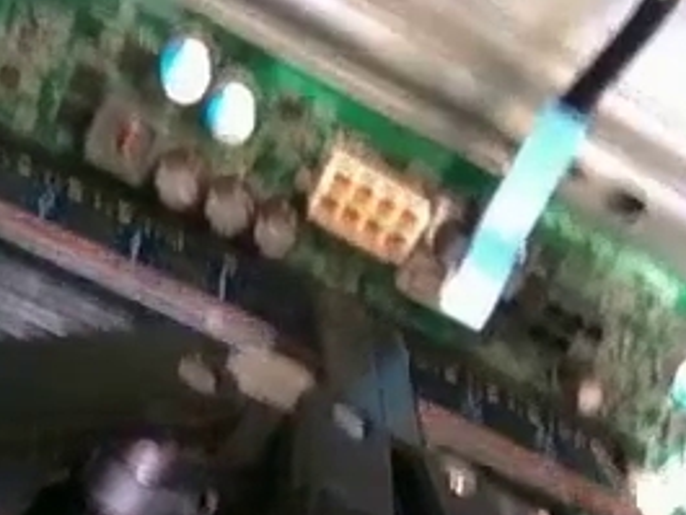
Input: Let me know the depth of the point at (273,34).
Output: 0.176 m
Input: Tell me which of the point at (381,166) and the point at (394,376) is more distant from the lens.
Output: the point at (381,166)
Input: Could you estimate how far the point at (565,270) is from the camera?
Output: 0.188 m
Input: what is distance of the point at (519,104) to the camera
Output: 0.189 m
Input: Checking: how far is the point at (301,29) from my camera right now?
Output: 0.180 m
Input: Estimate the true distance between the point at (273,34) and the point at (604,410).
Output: 0.093 m
